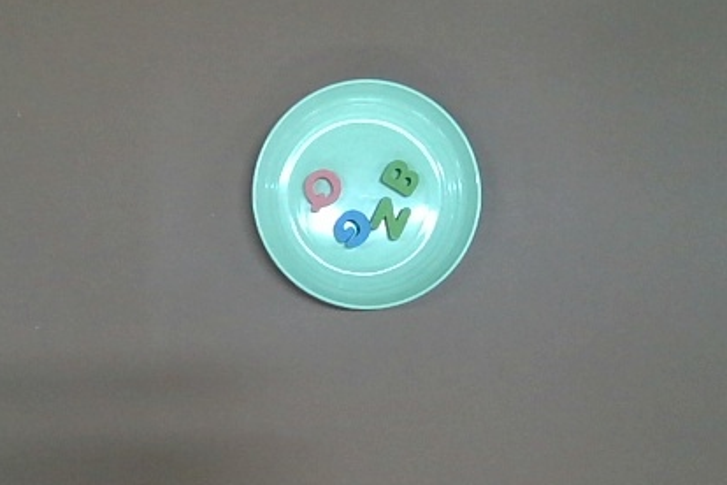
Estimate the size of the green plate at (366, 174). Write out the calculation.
True span ~ 19.8 cm
Edges: (367, 79), (367, 308)
Span in the image = 308 - 79 = 229 px
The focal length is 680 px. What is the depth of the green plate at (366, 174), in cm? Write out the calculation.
Distance from the camera = focal length * true span / span in the image = 680 * 19.8 / 229 = 58.8 cm
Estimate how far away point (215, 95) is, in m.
0.604
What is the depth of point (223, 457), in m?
0.610
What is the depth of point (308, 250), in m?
0.598
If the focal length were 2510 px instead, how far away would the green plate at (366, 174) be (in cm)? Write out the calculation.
Distance from the camera = focal length * true span / span in the image = 2510 * 19.8 / 229 = 217.0 cm
